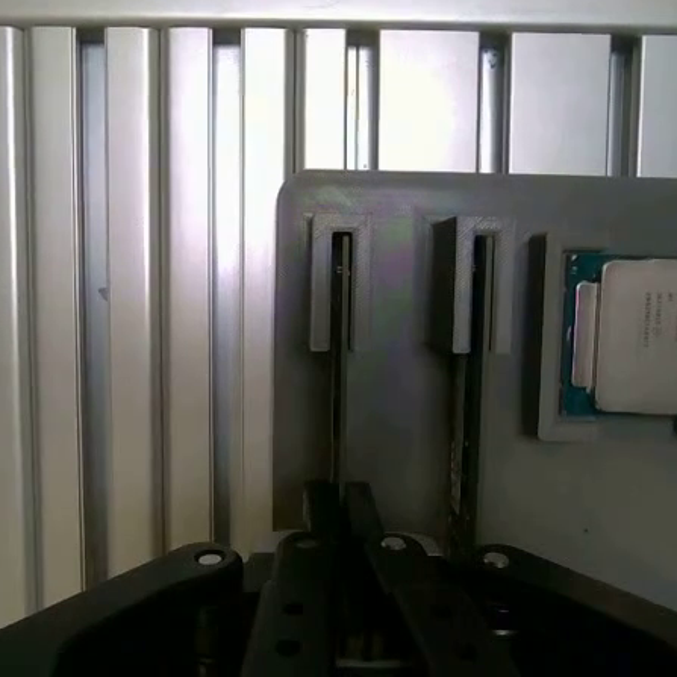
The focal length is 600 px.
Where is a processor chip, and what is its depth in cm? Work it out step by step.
Pixel: (656, 327)
Edge pixels: (656, 413), (660, 259)
Apparent size = sqrt((660 - 656)^2 + (413 - 259)^2) = 154 px
Physical size: about 4.2 cm
Distance from the camera = focal length * physical size / apparent size = 600 * 4.2 / 154 = 16.4 cm
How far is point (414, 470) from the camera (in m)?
0.174
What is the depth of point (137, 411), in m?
0.182
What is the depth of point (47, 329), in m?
0.181
